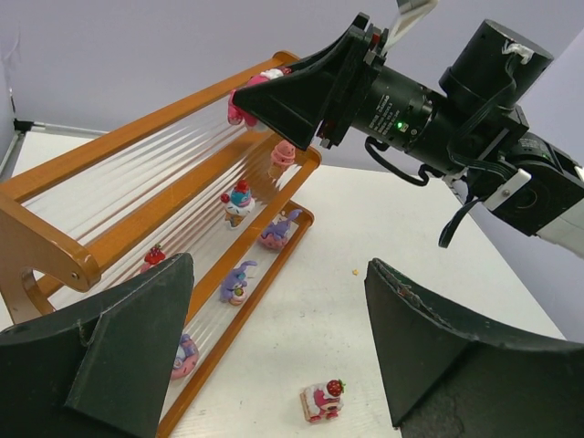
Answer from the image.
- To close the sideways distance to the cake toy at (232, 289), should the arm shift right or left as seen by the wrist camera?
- left
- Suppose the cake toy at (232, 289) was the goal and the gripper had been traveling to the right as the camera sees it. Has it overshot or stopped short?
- overshot
